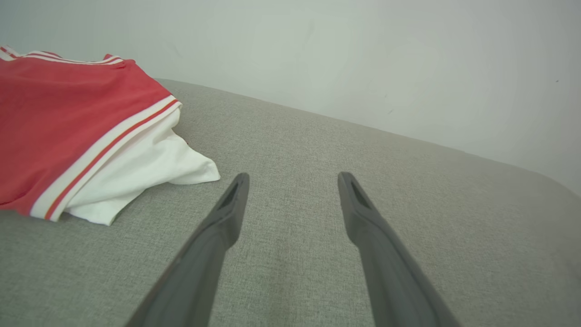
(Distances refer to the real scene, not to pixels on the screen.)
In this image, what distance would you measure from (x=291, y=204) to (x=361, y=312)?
11.1 cm

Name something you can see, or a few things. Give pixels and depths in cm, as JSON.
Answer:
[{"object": "garment", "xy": [77, 132], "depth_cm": 18.2}]

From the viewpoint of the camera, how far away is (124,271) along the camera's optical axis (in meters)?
0.155

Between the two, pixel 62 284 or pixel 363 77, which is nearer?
pixel 62 284

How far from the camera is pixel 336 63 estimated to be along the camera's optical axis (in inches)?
21.29

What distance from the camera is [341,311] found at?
0.543 feet

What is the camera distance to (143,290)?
14.9 cm

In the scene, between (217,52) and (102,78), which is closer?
(102,78)

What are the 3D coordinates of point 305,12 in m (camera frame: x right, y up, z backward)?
(0.034, 0.366, -0.484)

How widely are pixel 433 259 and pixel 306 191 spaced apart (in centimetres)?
14.4

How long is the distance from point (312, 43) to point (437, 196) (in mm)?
438

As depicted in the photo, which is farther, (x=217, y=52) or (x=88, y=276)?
(x=217, y=52)

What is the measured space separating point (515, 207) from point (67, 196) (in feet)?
1.782

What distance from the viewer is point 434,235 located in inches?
9.26

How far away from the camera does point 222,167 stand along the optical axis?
9.63 inches

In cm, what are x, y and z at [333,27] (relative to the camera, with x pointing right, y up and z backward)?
(10.0, 34.1, -49.6)

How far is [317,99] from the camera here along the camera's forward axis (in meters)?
0.593

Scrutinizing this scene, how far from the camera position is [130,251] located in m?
0.164
